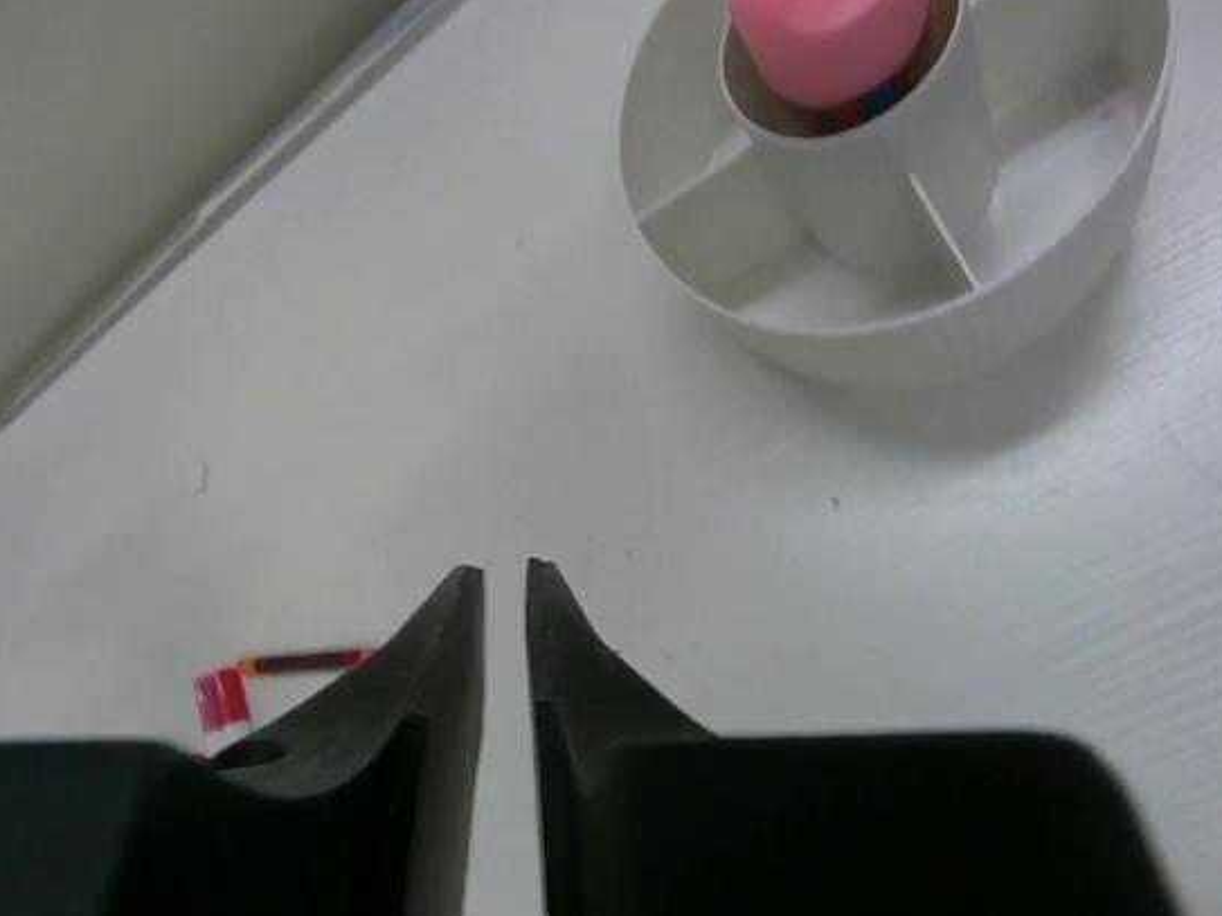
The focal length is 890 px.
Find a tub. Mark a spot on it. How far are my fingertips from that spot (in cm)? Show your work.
Where the fingertips would meet: at (506, 583), depth ≈ 14.9 cm
Tub: at (917, 338), depth ≈ 24.3 cm
Ahead = object depth - fingertip depth = 24.3 - 14.9 = 9.4 cm
Right of the fingertips ≈ 10.9 cm
Down from the fingertips ≈ -5.5 cm
Straight-line distance = √(ahead² + right² + down²) = √(9.4² + 10.9² + (-5.5)²) = 15.4 cm
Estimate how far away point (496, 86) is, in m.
0.443
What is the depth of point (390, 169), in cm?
47.2
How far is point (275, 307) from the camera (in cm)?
50.1
